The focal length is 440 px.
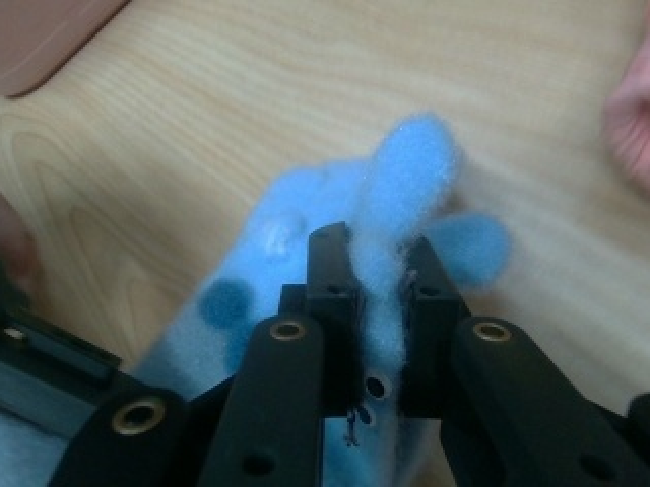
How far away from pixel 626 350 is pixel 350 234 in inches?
2.82

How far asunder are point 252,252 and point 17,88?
0.23 m

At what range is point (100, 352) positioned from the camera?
0.09 m

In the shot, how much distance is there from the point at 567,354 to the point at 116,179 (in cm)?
18.5

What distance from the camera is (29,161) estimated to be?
0.744 feet

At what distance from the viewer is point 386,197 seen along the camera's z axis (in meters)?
0.09

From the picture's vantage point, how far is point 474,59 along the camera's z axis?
159 mm

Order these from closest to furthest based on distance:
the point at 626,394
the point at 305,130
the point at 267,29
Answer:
the point at 626,394 < the point at 305,130 < the point at 267,29

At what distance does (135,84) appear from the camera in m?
0.23

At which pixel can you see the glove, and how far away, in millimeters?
(417,153), 96 millimeters

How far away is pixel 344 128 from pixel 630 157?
0.298ft

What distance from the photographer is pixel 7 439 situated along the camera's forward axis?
8.3 cm

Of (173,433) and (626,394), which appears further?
(626,394)

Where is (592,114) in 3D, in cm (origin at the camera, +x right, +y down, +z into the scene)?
(8.1, -3.9, 13.4)

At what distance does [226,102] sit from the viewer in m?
0.20

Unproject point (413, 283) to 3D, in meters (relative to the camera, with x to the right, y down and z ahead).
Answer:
(0.016, 0.007, 0.079)

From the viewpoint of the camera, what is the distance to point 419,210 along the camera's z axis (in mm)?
92

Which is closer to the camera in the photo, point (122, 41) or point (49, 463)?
point (49, 463)
